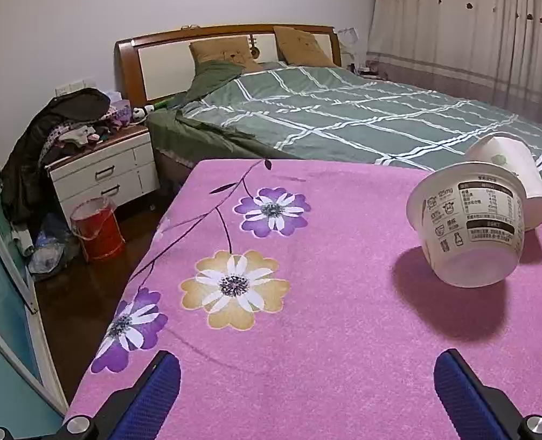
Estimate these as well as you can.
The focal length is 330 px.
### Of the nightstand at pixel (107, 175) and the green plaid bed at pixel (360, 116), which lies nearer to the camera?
the green plaid bed

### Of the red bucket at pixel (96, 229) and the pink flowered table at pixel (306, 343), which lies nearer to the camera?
the pink flowered table

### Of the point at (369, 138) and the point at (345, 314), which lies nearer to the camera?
the point at (345, 314)

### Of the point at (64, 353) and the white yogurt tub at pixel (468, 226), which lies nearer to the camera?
the white yogurt tub at pixel (468, 226)

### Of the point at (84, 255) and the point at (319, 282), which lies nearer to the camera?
the point at (319, 282)

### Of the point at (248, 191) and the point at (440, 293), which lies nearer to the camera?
the point at (440, 293)

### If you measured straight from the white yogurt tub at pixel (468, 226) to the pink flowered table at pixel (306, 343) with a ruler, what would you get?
~12 centimeters

